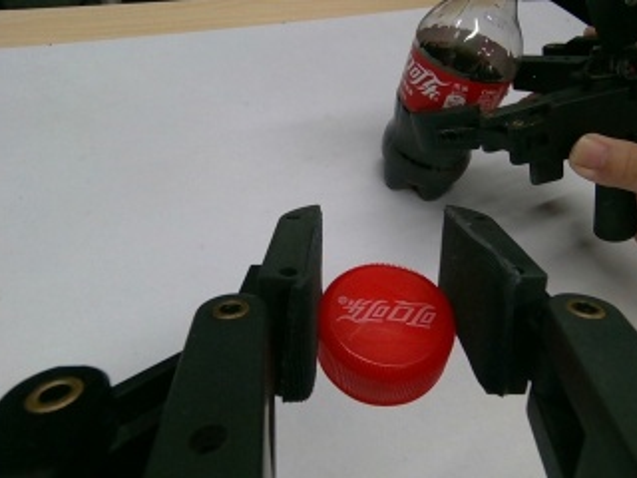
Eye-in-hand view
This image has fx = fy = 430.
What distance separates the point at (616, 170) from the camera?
About 19.1 cm.
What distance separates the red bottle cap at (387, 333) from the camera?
About 8.8 cm.
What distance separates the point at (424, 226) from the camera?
About 28.4 cm.
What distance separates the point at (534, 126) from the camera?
About 19.9 cm.
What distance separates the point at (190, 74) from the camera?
About 34.4 cm.
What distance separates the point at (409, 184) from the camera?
About 29.5 cm.
